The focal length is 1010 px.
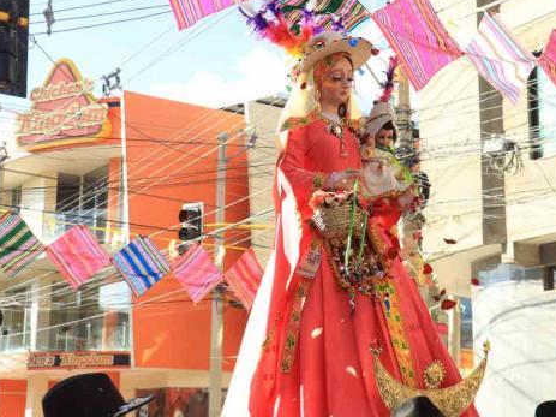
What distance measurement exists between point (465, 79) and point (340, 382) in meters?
12.5

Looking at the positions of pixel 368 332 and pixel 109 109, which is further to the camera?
pixel 109 109

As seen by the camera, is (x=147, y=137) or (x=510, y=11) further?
(x=147, y=137)

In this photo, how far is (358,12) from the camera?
900 centimetres

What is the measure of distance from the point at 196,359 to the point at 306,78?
28.0 meters

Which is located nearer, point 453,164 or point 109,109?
point 453,164

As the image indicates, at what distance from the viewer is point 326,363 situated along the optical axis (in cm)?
562

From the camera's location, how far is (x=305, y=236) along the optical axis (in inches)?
234

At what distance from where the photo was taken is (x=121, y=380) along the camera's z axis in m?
36.0

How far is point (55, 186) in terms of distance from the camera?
37.3 meters

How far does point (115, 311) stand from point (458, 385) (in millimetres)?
29129

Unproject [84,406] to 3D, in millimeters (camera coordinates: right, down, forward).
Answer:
(-666, 684, 3521)

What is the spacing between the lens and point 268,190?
105 feet

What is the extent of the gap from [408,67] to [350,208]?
5.07 meters

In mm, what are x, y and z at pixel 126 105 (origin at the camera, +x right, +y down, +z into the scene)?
(-4937, -3376, 33125)

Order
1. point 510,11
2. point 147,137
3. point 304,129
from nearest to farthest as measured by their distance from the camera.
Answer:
point 304,129, point 510,11, point 147,137

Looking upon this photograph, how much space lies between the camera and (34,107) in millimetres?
35729

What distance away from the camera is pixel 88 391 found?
140 inches

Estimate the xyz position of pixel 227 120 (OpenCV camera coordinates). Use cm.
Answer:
(-171, -298, 3426)

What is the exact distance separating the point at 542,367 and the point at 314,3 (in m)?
10.3

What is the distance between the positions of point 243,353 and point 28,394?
32.8 meters

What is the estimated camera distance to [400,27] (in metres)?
10.5

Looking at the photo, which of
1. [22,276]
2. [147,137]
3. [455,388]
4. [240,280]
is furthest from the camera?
[22,276]
